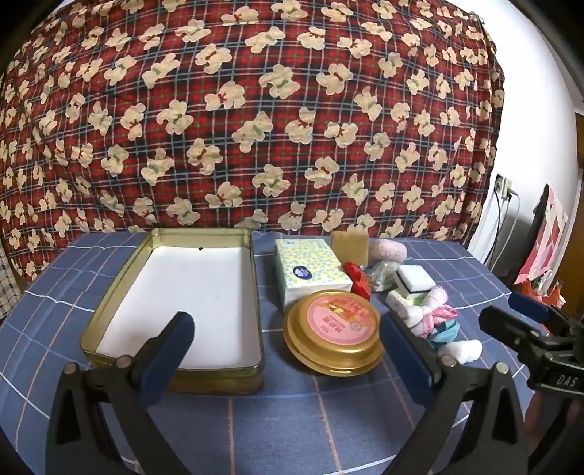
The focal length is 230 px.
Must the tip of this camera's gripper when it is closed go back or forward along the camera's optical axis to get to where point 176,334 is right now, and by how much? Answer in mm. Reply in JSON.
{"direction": "back", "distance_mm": 43}

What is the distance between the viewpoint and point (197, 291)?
309 millimetres

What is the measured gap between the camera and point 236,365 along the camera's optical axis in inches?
8.34

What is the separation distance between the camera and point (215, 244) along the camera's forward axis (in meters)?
0.41

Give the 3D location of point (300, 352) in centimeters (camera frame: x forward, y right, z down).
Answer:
(20.2, 1.5, 10.0)

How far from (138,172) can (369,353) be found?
1.660 ft

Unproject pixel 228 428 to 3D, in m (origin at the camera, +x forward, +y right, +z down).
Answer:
(0.153, -0.053, 0.165)

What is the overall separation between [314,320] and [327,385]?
0.247 ft

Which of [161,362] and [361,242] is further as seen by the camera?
[361,242]

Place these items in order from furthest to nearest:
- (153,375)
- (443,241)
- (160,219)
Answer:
1. (443,241)
2. (160,219)
3. (153,375)

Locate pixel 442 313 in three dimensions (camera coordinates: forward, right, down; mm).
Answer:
(253, 224, 92)

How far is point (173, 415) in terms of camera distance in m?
0.15

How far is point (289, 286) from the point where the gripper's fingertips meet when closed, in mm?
148

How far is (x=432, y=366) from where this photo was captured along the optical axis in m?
0.06

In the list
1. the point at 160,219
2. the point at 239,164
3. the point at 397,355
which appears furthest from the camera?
the point at 160,219

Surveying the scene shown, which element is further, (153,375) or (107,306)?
(107,306)

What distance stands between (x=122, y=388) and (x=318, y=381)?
0.21 m

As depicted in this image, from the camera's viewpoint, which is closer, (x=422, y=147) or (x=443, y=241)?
(x=422, y=147)

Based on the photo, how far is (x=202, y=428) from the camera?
0.482ft

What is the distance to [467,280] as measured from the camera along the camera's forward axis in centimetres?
41.9

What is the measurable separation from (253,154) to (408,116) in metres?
0.38

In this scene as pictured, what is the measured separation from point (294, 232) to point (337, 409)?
16.22 inches

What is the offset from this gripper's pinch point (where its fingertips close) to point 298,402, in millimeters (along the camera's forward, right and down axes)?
(57, 13, 119)

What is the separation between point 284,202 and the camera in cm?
48.2

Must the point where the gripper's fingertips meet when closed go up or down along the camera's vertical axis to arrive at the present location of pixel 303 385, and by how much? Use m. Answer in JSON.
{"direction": "down", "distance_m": 0.109}

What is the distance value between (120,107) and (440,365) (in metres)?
0.57

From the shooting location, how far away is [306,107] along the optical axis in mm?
371
